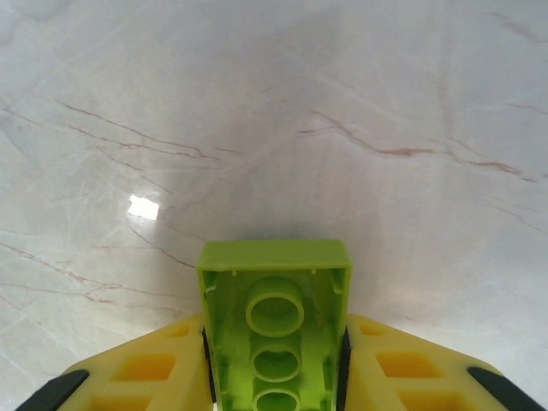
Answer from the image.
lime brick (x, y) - (274, 283)
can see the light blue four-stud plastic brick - no
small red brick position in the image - not in this picture
